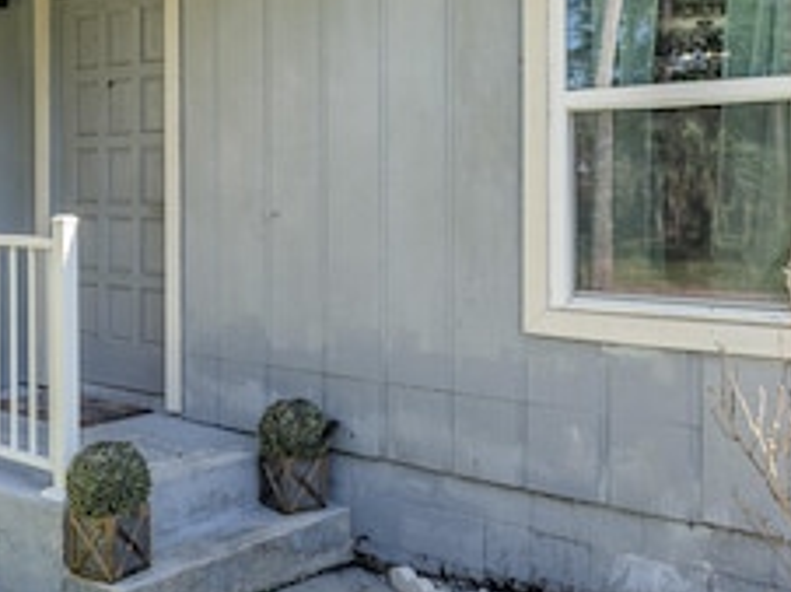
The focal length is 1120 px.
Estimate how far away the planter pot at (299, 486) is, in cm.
435.9
